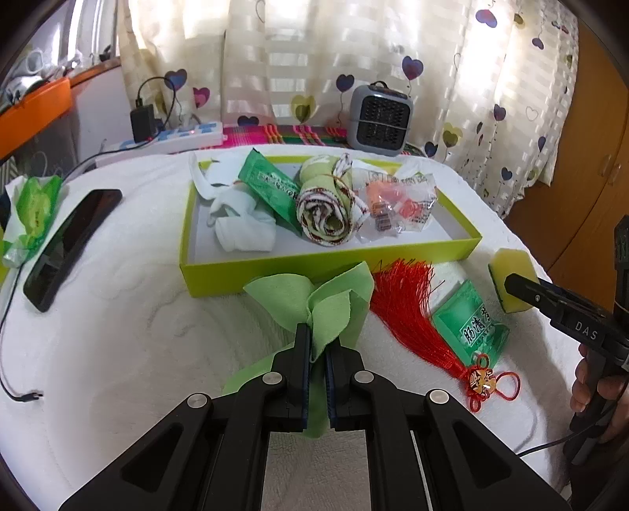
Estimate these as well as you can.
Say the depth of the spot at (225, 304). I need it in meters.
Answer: 0.162 meters
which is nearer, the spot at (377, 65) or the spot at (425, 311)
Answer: the spot at (425, 311)
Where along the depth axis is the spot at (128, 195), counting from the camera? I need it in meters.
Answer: 0.221 meters
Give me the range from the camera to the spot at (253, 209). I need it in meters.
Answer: 0.190 meters
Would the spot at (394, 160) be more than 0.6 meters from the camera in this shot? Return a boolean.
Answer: false
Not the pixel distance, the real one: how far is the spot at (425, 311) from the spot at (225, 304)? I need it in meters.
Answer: 0.156 meters
